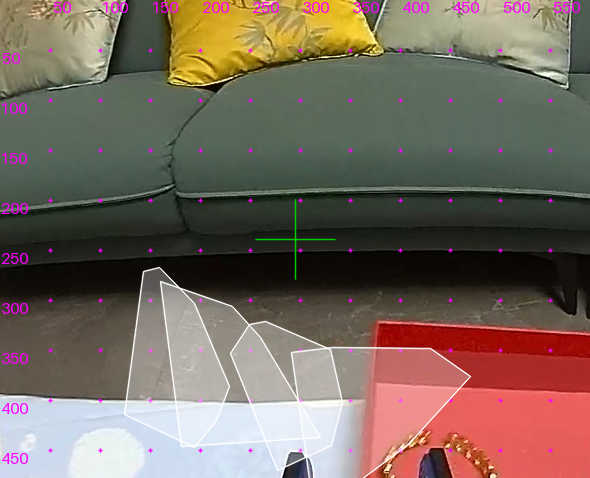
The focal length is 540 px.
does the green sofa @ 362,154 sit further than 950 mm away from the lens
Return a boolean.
False
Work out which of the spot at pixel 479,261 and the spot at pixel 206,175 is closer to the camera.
spot at pixel 206,175
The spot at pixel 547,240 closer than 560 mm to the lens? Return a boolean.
False
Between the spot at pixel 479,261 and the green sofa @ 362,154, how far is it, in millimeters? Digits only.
492
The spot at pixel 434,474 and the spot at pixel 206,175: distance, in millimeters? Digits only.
714
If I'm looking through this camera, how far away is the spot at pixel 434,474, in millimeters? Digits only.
103
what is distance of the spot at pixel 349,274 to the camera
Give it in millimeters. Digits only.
1095
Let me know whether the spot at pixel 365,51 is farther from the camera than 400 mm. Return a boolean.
True
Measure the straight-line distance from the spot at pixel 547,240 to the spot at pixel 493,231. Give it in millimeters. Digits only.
105
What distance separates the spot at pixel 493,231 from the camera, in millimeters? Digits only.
804
